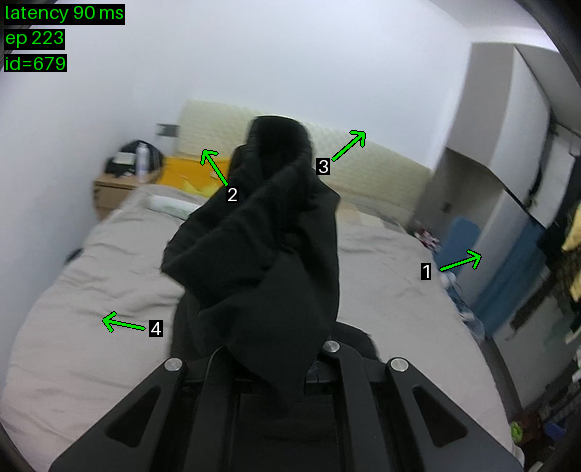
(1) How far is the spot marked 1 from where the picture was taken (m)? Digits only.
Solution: 1.27
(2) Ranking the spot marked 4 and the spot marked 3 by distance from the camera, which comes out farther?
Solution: spot marked 3
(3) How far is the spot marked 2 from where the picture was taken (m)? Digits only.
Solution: 1.25
